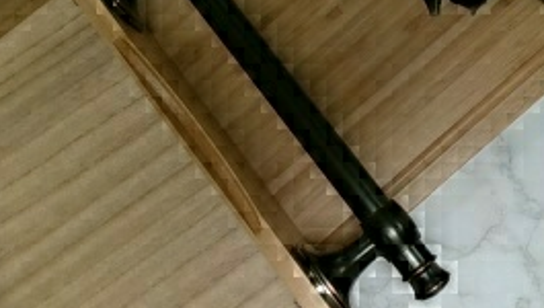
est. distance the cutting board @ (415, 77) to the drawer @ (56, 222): 27.1 centimetres.
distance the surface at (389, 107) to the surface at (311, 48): 6.9 centimetres.
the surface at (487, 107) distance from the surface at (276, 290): 18.8 centimetres.
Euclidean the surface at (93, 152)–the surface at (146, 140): 3.9 centimetres.
